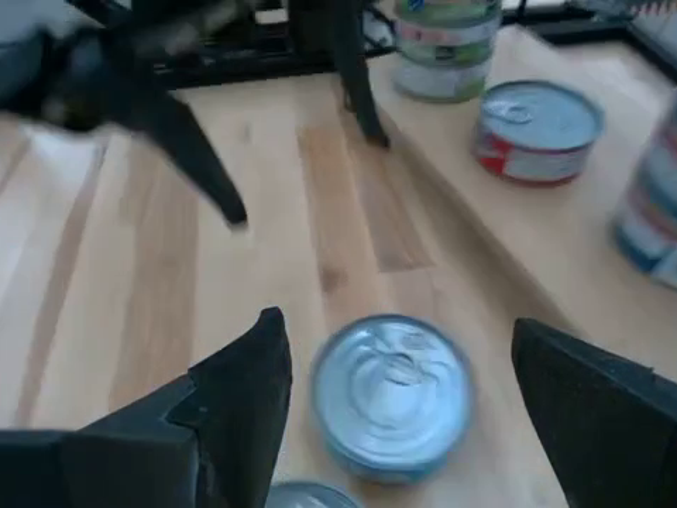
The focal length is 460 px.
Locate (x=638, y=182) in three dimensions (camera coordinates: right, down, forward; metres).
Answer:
(0.168, -0.040, 0.246)

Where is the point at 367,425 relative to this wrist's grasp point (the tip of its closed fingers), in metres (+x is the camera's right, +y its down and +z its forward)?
(-0.002, 0.066, 0.119)

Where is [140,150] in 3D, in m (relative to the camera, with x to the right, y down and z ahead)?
(-0.184, -0.096, 0.434)

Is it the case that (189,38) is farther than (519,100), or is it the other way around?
(519,100)

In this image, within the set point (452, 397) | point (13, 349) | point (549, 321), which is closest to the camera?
point (452, 397)

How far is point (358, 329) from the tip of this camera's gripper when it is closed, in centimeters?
15.5

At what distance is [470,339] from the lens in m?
0.289

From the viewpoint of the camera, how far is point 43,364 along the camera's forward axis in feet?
0.962

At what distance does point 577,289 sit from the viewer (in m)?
0.255

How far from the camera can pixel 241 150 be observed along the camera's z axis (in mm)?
429

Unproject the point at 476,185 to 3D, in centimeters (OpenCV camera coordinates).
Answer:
(9.6, -4.8, 31.5)

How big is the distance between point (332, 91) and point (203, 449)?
47.4cm

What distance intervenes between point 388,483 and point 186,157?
0.599 feet

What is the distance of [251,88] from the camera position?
0.501 metres

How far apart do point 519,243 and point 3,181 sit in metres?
0.431

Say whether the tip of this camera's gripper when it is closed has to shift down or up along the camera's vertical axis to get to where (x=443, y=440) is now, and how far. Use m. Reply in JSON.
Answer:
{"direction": "down", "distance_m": 0.072}

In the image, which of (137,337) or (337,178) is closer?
(137,337)

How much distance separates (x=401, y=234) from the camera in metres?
0.351

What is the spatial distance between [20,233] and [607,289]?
0.422 meters

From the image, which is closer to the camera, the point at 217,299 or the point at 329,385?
the point at 329,385

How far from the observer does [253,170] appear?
0.410 m

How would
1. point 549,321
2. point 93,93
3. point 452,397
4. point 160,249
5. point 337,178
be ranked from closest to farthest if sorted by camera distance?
point 93,93
point 452,397
point 549,321
point 160,249
point 337,178

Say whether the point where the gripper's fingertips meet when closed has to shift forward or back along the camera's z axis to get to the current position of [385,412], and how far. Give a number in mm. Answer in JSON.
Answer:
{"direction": "forward", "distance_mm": 122}

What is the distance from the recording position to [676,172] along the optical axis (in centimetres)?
21.5

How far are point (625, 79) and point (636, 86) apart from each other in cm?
1.6

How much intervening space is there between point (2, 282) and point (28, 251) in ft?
0.099

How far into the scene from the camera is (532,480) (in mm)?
233
